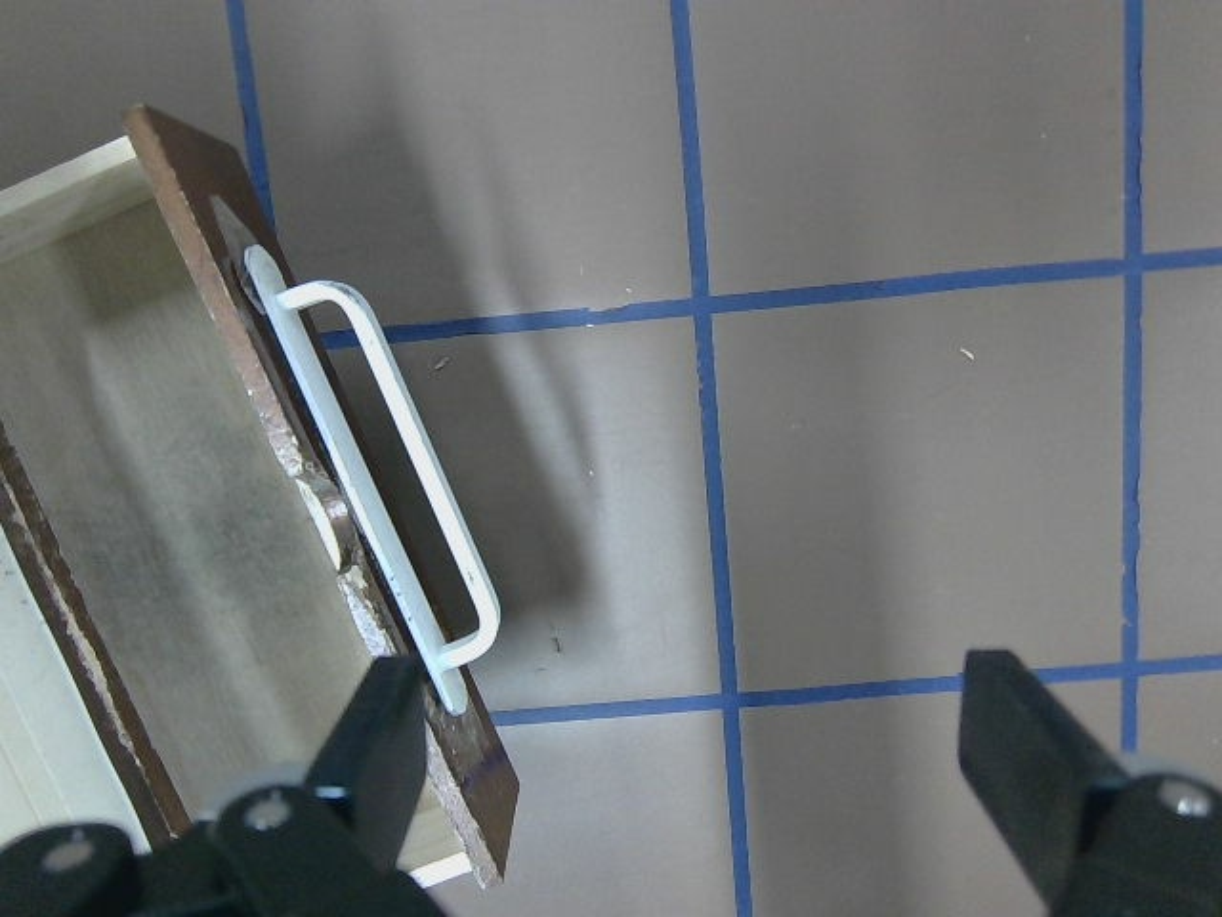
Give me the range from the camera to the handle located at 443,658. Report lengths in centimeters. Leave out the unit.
36.9
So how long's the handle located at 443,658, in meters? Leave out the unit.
0.167
